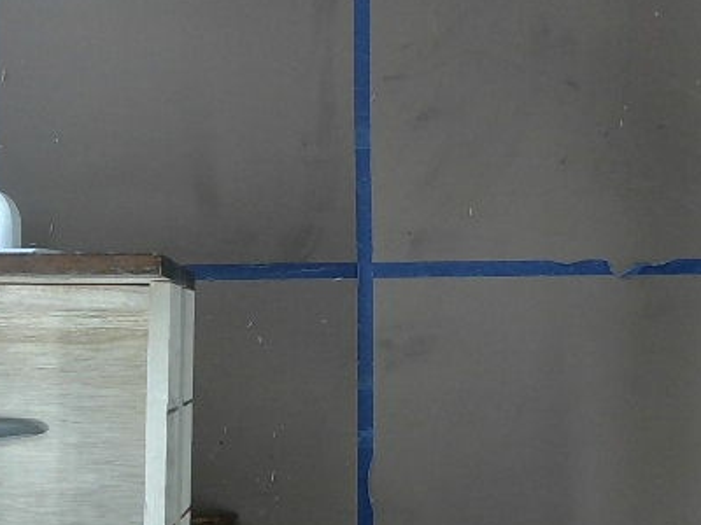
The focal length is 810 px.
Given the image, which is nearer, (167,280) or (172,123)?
(167,280)

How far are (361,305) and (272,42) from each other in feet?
0.569

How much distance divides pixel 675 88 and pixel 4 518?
0.456 meters

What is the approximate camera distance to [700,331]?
516mm

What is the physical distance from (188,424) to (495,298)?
0.218 meters

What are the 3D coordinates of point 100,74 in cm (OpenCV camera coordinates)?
(-15.7, -11.8, 51.1)

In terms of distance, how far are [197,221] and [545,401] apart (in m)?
0.247

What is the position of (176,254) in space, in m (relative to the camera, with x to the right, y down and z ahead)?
(-0.110, -0.005, 0.510)

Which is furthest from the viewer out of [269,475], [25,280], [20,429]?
[269,475]

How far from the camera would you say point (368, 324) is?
512mm

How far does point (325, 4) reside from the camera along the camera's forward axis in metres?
0.514

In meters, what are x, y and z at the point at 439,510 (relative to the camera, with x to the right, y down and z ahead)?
(0.056, 0.157, 0.511)

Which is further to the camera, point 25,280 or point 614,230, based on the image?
point 614,230

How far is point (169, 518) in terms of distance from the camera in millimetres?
346

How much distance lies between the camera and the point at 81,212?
50.9cm

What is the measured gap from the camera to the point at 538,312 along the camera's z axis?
51.4 cm

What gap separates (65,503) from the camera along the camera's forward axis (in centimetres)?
38.3

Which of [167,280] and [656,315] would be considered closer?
[167,280]

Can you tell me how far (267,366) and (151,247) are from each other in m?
0.105

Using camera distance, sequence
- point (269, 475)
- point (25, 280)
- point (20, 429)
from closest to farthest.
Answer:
point (25, 280), point (20, 429), point (269, 475)

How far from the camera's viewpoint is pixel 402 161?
0.514 metres

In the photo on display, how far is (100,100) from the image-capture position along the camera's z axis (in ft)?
1.675

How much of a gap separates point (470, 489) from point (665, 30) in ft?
1.018
